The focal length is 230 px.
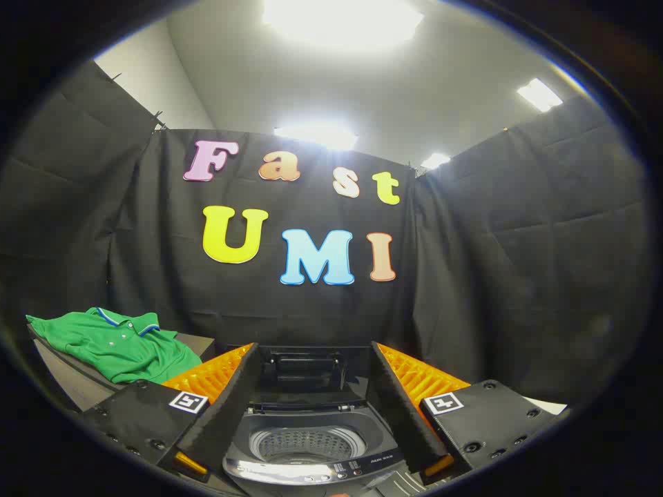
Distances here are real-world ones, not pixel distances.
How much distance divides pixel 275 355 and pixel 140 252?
841mm

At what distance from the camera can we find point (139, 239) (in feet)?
2.479

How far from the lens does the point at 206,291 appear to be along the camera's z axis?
873 millimetres

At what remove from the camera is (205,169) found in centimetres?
101.6

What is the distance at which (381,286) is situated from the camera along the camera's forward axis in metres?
1.165

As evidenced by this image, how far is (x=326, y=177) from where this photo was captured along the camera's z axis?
50.03 inches

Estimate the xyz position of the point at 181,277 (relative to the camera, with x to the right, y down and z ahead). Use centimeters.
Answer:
(-66.5, 13.9, 83.9)

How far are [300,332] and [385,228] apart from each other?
0.793 metres

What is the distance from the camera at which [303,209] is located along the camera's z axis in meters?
1.163

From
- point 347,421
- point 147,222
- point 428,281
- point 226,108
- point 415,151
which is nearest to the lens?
point 347,421

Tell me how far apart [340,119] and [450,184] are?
1.856 meters

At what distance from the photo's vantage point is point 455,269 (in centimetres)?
101.5

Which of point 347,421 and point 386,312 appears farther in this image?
point 386,312

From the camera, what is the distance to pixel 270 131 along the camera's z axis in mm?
2528

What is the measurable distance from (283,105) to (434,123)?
1.814 m

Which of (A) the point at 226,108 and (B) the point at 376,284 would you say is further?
(A) the point at 226,108

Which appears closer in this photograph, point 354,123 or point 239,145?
point 239,145

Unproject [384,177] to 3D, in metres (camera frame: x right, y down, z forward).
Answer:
(0.358, -0.553, 1.429)

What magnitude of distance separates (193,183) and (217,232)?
0.352 m

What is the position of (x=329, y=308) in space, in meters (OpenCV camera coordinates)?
(-0.010, 0.328, 1.039)

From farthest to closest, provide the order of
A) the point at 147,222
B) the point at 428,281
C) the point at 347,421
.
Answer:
the point at 428,281 → the point at 147,222 → the point at 347,421

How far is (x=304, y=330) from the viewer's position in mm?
969

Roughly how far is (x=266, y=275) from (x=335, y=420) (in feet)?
2.483
